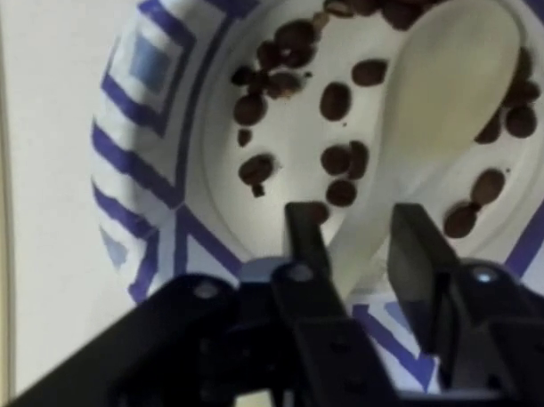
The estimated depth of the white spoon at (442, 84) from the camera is 17.5 cm.
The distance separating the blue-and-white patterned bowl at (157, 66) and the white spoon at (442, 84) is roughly 7.7 cm.
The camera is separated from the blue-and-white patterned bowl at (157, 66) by 14.5 cm.
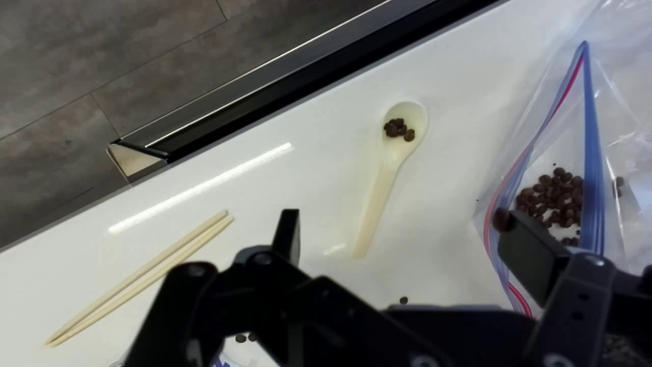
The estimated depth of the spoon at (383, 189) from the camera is 32.3 cm.
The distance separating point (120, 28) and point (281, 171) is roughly 104.4 cm.
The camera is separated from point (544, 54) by 29.4 cm.
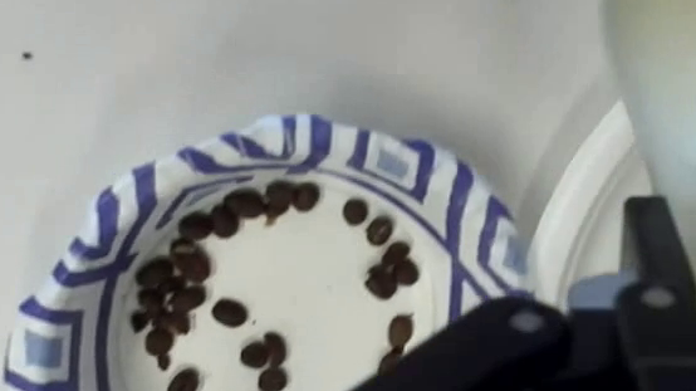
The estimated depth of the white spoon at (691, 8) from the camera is 16.4 cm.
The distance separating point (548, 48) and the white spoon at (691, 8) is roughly 13.1 cm.
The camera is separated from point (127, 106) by 28.5 cm.
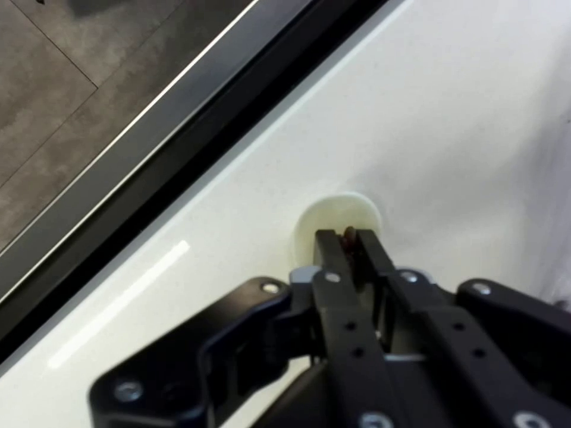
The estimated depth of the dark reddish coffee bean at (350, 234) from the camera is 17.1 cm.
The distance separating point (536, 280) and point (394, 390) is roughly 15.7 cm.
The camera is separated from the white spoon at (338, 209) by 17.0 cm.
